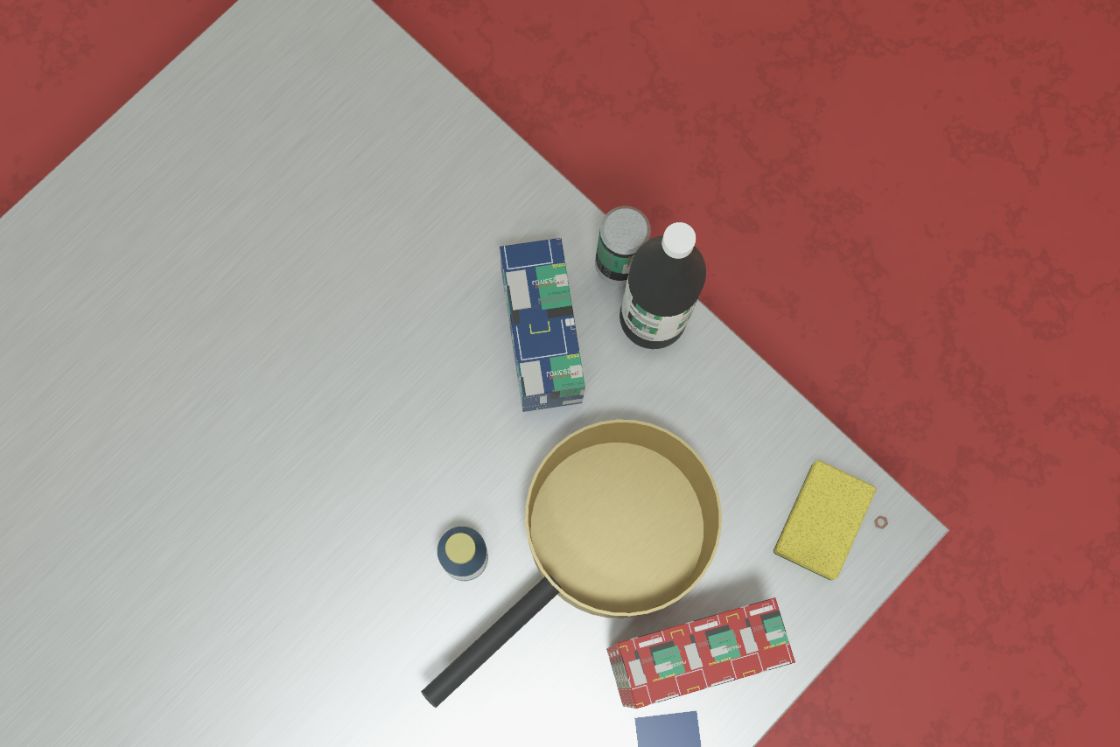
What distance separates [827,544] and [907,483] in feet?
2.807

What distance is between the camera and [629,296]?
156.6cm

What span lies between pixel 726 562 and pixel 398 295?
46.8 cm

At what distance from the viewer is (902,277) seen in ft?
8.224

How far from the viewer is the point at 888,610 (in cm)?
239.4

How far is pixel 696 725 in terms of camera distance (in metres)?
1.607

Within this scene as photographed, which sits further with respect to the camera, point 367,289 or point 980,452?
point 980,452

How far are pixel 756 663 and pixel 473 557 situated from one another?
0.311 m

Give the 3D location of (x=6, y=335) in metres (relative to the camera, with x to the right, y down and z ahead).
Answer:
(-0.613, -0.042, 1.681)

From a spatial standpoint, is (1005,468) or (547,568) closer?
(547,568)

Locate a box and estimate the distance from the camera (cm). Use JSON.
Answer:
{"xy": [542, 324], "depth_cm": 160.1}

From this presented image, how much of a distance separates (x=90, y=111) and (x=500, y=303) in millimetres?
1159

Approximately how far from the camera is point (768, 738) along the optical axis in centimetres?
235.0

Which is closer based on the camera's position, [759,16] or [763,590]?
[763,590]

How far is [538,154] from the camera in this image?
1737 millimetres

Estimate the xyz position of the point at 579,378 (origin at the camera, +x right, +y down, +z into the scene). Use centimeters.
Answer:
(2.1, 0.5, 159.0)

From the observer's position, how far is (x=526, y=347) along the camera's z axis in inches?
62.81

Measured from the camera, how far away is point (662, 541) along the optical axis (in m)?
1.645
